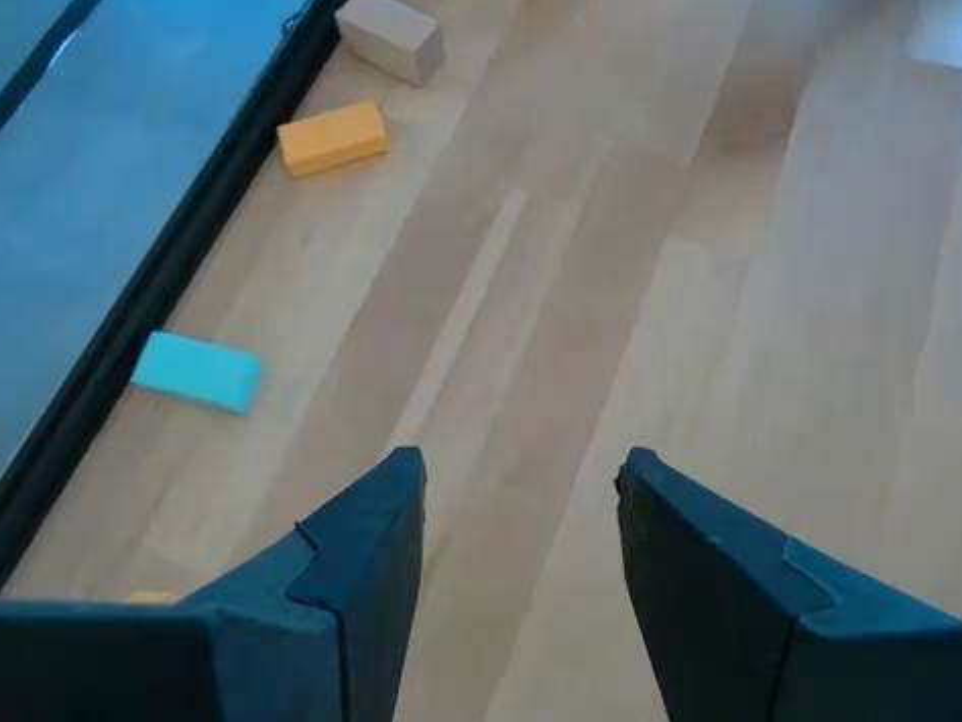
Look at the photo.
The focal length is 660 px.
Approach-axis distance from fingertips to the orange block at pixel (336, 137), please. (in inches) Roughly is fine. Reply in plain English.

13 inches along the approach axis.

What's the distance between the gripper's fingertips and the pale wood block at pixel (389, 33), in inches? Roughly is fine. Reply in plain English.

Approximately 15 inches.

Please estimate the fingertips' distance from the teal block at pixel (192, 369). (in inches) Roughly is fine. Reply in plain English.

It measures 11 inches.

Compared with the jaws, is the orange block at pixel (336, 137) on the left or the right? Reply in plain English.

From what I can see, left.

